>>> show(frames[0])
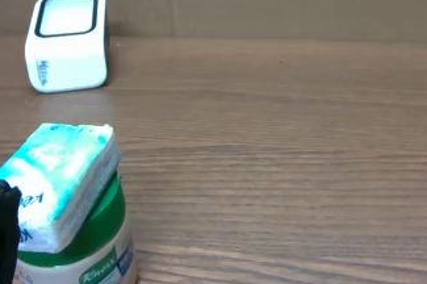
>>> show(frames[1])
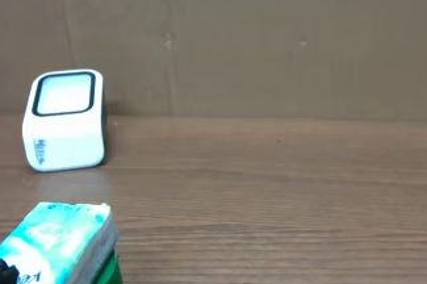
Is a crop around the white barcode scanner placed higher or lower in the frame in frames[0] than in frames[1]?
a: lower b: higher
b: higher
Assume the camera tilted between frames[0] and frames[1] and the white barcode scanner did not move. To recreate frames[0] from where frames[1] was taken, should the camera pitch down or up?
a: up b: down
b: down
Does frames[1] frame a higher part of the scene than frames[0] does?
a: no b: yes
b: yes
